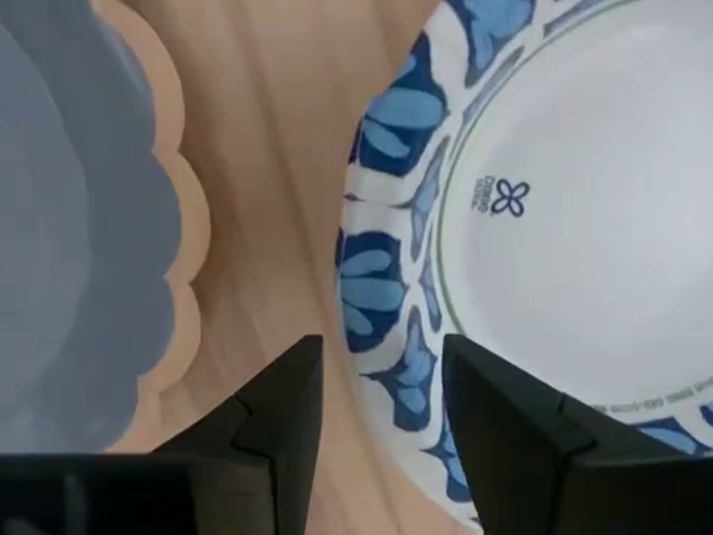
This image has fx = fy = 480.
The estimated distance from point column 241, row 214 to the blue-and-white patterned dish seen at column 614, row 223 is 116 mm.
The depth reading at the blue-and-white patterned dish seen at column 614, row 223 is 155 mm.
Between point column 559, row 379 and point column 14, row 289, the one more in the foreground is point column 14, row 289.
